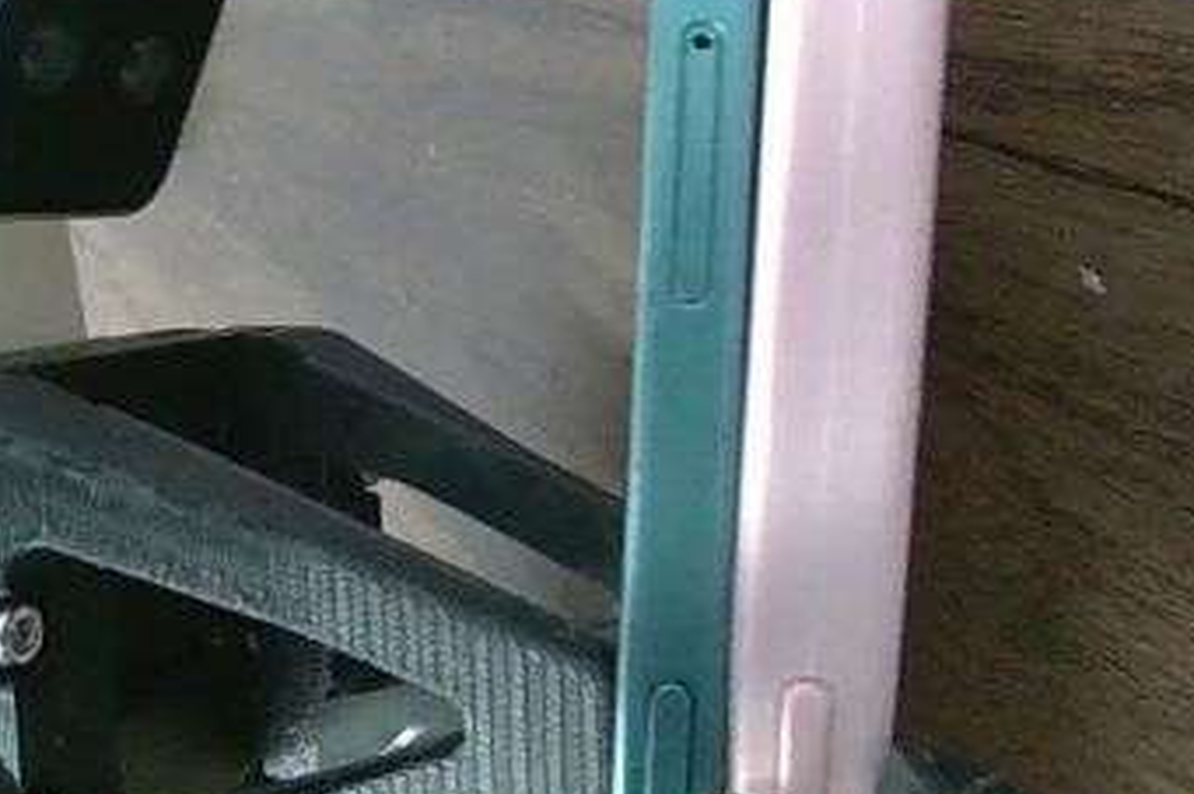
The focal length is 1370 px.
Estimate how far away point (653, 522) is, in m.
0.098
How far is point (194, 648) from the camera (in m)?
0.181
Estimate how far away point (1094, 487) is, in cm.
12.4
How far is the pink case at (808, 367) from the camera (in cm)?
9.0
